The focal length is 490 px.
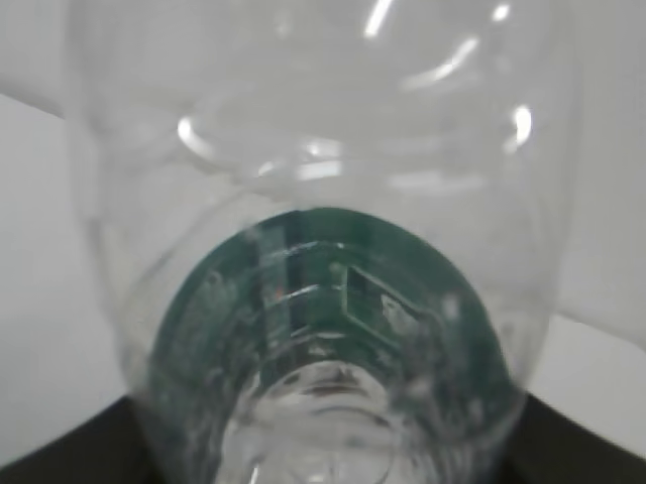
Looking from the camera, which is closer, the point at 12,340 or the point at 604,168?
the point at 12,340

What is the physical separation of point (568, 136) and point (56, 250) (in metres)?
0.46

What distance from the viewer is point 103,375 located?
342 mm

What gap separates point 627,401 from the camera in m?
0.44

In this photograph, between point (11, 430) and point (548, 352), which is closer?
point (11, 430)

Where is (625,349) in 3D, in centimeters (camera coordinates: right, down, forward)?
(30.0, 12.6, 50.0)

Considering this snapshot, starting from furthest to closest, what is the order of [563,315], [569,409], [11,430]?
[563,315]
[569,409]
[11,430]

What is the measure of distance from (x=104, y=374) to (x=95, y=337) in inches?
1.40

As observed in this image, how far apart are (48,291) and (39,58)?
1.119 feet

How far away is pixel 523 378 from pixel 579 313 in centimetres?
15.1

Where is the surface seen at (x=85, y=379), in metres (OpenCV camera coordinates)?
(-0.162, 0.105, 0.336)

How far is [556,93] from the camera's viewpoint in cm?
43.7

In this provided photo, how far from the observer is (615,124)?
0.43 meters

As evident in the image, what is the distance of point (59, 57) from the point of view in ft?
1.91

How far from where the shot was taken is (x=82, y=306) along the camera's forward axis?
0.39m

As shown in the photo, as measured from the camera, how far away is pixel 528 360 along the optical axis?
456 millimetres

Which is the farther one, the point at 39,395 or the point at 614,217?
the point at 614,217

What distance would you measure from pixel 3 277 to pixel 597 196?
518 millimetres

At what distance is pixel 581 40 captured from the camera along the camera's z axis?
409mm

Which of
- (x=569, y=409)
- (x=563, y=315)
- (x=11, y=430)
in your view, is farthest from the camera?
(x=563, y=315)

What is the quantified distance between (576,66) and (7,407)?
0.49 m

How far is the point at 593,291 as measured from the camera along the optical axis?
0.52 meters

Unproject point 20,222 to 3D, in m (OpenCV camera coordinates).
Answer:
(-0.273, -0.001, 0.448)
